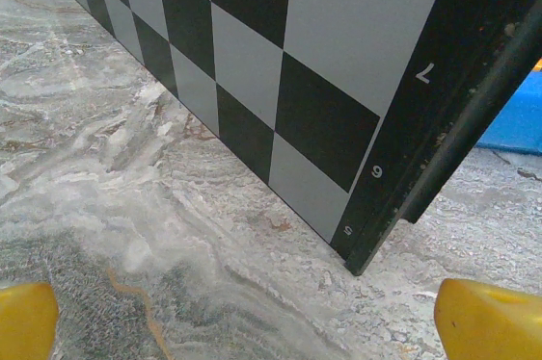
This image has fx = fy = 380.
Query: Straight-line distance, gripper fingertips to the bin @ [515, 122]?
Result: 6.1 inches
